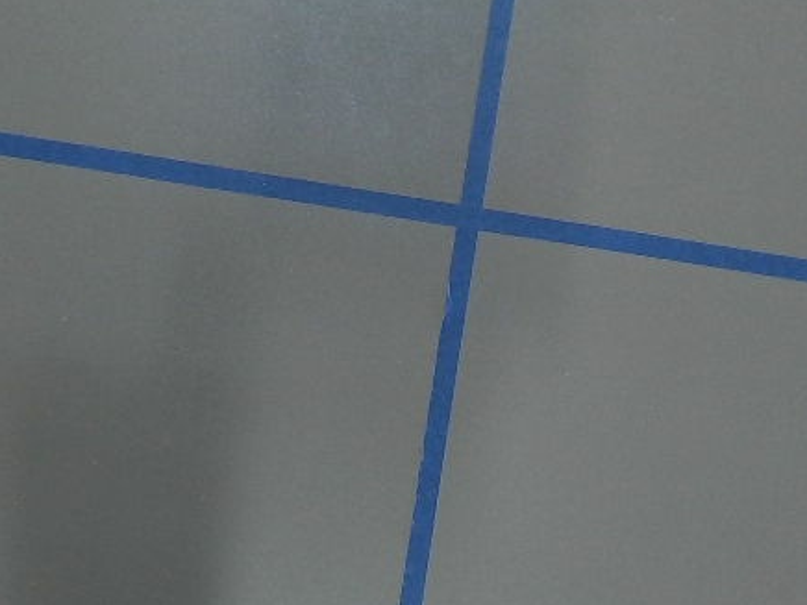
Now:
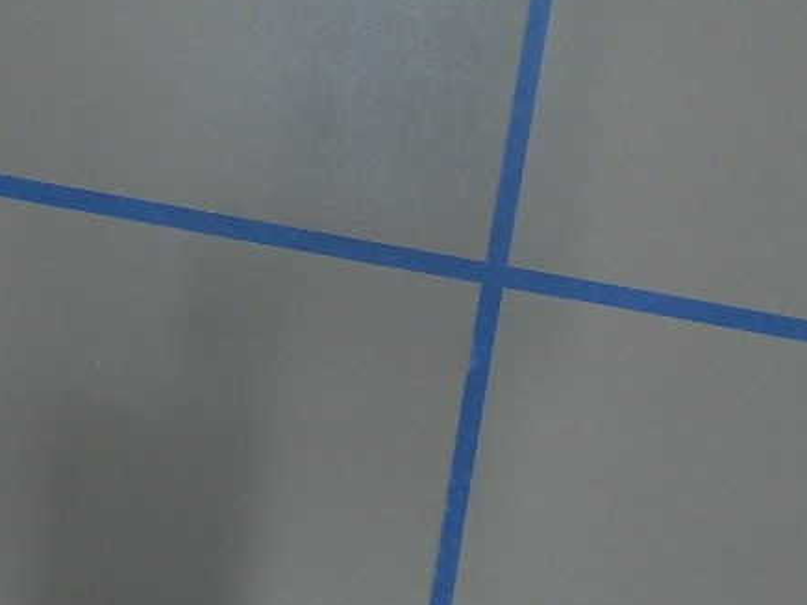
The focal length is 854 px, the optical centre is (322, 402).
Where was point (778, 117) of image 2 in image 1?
[760, 47]
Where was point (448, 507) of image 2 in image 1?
[426, 457]
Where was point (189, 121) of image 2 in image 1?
[151, 64]
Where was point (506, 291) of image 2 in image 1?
[481, 234]
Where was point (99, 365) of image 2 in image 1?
[65, 320]
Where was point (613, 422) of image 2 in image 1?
[592, 366]
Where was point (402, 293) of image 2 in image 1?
[375, 239]
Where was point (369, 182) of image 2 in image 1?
[338, 124]
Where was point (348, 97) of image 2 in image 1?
[315, 35]
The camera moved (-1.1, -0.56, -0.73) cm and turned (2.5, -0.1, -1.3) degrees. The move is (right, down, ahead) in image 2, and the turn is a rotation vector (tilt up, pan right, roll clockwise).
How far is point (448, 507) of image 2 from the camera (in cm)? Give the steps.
In image 1: (426, 457)
Lens distortion: small
Without the rotation = (426, 457) rotated by (-2.5, 0.1, 1.3) degrees = (426, 497)
Parallax in x = 426 - 448 = -22 px
Pixels from centre = 426 - 322 = 104 px
Depth = (focal length · move right - pixels from centre · move ahead) / parallax = (854 · (-1.1) - 104 · (-0.73)) / (-22) = (-939.4 - (-75.92)) / (-22) = -863.48 / (-22) = 39.2 cm
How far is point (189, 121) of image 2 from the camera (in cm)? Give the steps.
In image 1: (151, 64)
Lens distortion: small
Without the rotation = (151, 64) rotated by (-2.5, 0.1, 1.3) degrees = (162, 103)
Parallax in x = 162 - 189 = -27 px
Pixels from centre = 162 - 322 = -160 px
Depth = (focal length · move right - pixels from centre · move ahead) / parallax = (854 · (-1.1) - (-160) · (-0.73)) / (-27) = (-939.4 - 116.8) / (-27) = -1056.2 / (-27) = 39.1 cm
